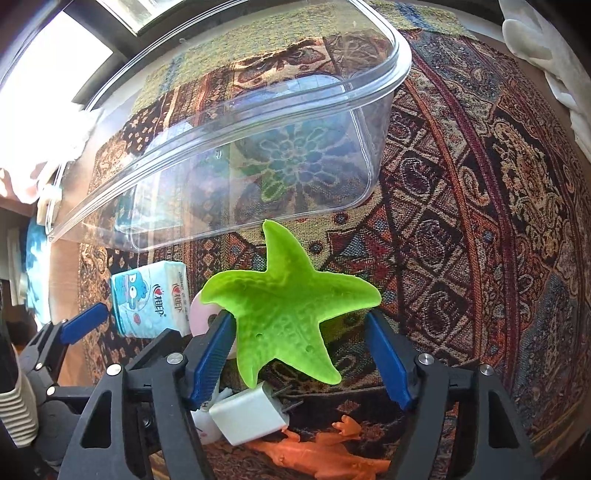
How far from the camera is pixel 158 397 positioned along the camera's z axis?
4.7 centimetres

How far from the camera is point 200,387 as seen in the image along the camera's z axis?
0.061 meters

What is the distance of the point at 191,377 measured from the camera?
0.062 m

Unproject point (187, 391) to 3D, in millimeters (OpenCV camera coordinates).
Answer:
(-36, 46, 56)

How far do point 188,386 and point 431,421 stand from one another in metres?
0.075

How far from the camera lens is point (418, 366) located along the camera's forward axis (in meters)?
0.067

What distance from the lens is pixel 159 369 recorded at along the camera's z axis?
0.061 meters

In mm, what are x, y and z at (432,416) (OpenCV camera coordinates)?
(38, 48, 44)

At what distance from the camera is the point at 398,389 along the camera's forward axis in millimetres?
66

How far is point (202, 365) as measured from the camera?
0.226 feet

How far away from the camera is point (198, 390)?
0.192ft

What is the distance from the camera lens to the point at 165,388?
51 millimetres

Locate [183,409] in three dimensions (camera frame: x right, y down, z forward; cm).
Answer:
(-3.3, 4.6, 4.6)
